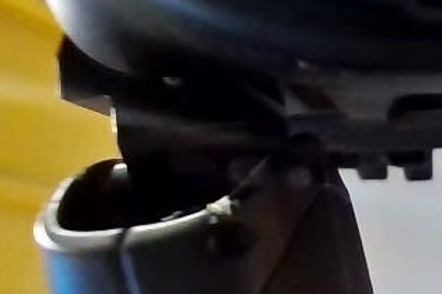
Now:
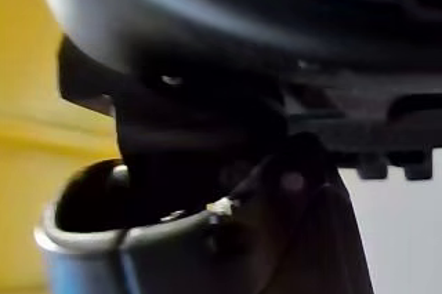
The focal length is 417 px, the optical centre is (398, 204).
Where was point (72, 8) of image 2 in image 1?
on the gripper
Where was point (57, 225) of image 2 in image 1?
on the gripper
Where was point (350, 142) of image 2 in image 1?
on the gripper
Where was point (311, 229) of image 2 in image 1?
on the gripper
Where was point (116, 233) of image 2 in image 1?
on the gripper
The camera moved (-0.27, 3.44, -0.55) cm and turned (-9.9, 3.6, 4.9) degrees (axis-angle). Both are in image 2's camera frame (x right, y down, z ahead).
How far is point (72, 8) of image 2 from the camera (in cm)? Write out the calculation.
In image 1: it moves with the camera, so can't triangulate
Depth by eye ≈ 6.4 cm
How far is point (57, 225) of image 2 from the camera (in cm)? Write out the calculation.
In image 1: it moves with the camera, so can't triangulate
Depth by eye ≈ 6.0 cm
